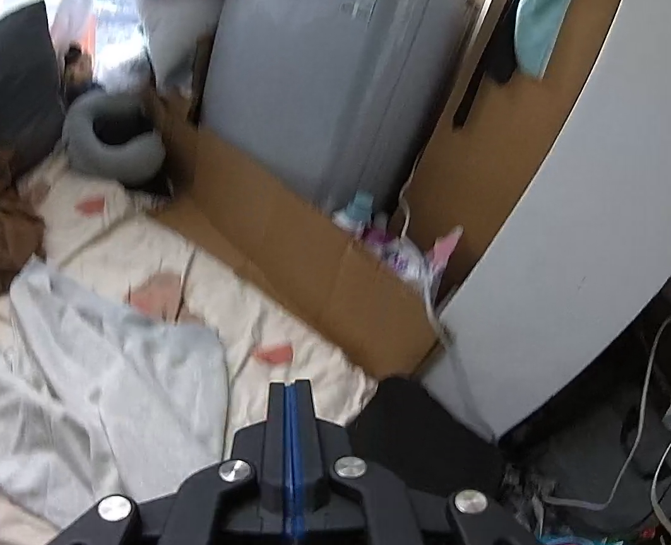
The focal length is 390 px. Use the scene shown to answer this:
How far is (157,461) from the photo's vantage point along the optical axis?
439mm

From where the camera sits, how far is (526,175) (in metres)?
0.750

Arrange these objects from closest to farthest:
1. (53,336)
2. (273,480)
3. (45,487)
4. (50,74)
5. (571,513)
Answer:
(273,480) < (45,487) < (53,336) < (571,513) < (50,74)

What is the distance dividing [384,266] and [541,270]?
0.911ft

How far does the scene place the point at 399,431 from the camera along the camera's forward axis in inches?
23.06

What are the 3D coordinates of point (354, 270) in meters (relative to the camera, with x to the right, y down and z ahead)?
(0.035, -0.003, 0.709)

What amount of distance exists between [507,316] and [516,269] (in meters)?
0.079

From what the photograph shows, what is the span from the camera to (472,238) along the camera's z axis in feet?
2.901

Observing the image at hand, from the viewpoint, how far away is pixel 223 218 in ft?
3.060

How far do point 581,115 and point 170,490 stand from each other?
2.347 ft

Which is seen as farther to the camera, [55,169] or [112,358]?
[55,169]

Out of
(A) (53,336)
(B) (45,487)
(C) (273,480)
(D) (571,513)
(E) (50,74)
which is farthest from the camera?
(E) (50,74)

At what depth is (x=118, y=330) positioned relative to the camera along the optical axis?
0.592 metres

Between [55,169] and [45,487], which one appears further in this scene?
[55,169]

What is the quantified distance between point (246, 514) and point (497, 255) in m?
0.532

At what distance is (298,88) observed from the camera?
711mm

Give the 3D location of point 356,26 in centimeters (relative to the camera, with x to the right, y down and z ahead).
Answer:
(5.1, -43.9, 59.3)

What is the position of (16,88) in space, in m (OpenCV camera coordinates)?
(-0.748, -0.466, 0.615)

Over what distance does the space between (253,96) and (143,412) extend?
67.3 centimetres

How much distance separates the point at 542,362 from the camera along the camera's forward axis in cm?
53.4

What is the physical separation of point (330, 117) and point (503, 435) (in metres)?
0.683

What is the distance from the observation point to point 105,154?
30.94 inches

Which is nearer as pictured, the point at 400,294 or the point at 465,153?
the point at 400,294
